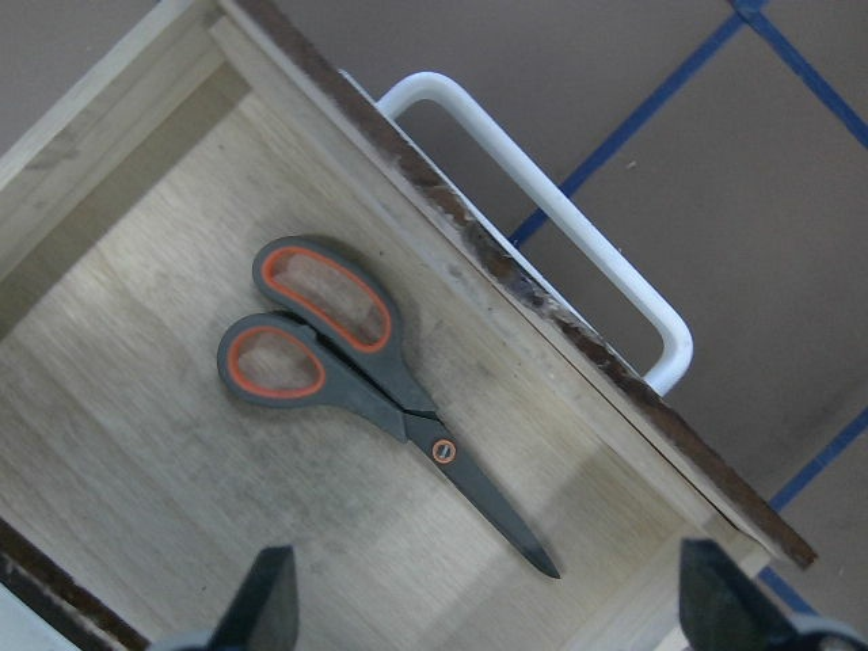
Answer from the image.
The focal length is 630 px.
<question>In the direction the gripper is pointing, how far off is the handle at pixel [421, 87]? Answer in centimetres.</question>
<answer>9.9 centimetres</answer>
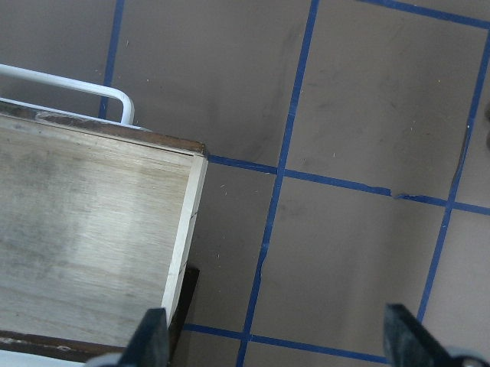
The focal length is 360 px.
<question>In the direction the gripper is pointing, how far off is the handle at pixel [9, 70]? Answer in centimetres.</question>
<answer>16.9 centimetres</answer>
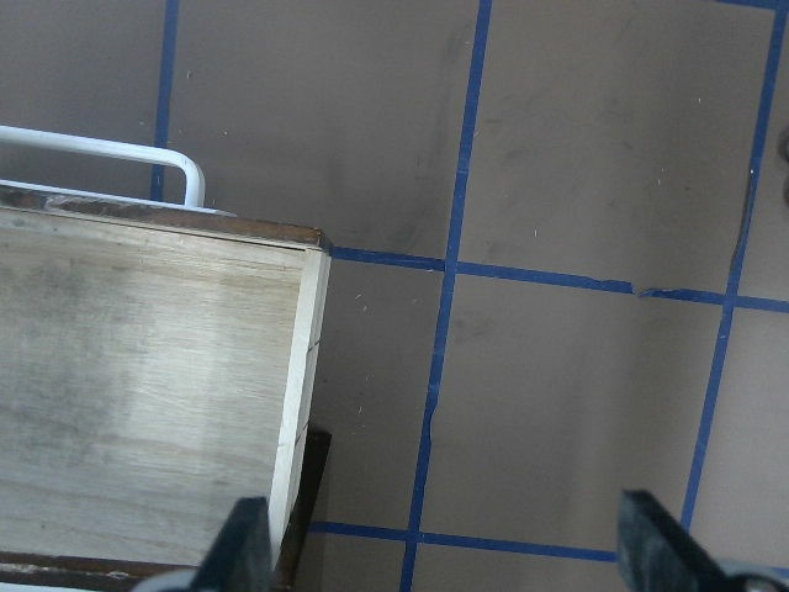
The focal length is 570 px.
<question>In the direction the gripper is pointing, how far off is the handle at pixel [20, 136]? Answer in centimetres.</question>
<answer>16.7 centimetres</answer>
